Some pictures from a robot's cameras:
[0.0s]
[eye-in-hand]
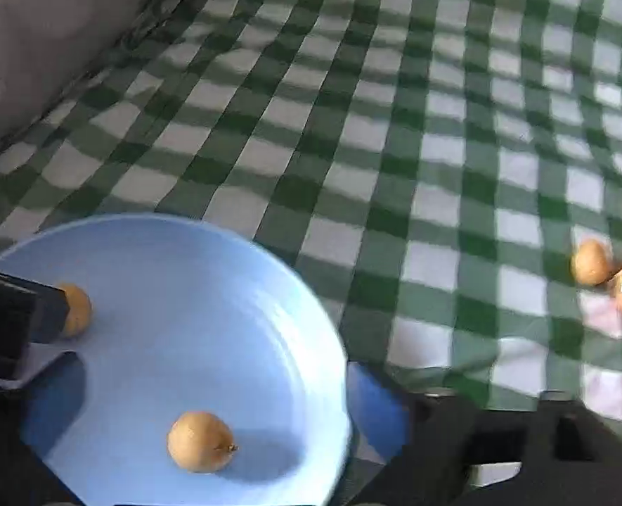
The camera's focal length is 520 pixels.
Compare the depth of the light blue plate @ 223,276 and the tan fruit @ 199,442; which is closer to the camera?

the tan fruit

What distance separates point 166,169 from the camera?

32.9cm

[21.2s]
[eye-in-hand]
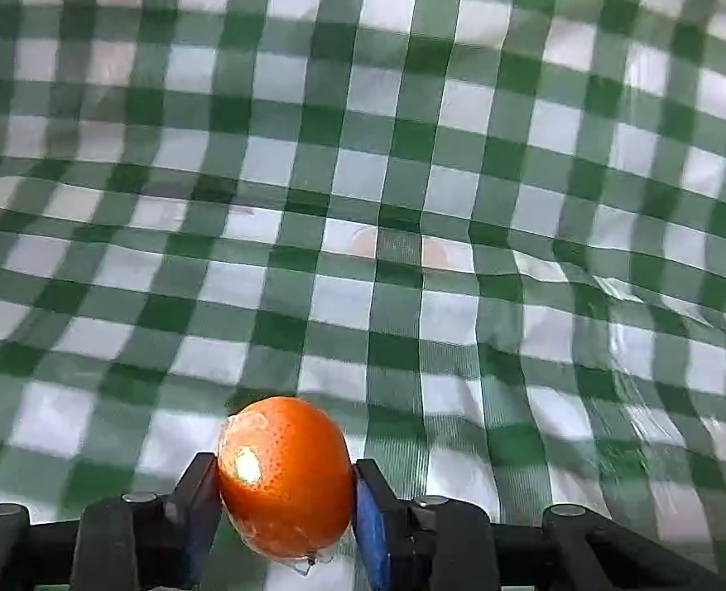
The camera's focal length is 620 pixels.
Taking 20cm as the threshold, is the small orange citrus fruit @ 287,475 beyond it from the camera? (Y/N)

N

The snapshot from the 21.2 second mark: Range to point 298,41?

37.4cm

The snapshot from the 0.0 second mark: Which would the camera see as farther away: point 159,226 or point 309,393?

point 159,226

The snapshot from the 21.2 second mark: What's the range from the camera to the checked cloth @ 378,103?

38.7cm

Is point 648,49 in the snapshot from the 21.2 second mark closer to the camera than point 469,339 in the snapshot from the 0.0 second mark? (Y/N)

N

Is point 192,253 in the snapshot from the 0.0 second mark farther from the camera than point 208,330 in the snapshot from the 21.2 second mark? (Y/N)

N

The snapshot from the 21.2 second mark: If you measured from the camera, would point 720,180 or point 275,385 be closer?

point 275,385

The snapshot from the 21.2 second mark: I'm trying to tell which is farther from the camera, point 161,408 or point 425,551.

point 161,408

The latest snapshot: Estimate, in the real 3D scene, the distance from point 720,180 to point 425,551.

40.6cm

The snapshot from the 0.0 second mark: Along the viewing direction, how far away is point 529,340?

27.6cm

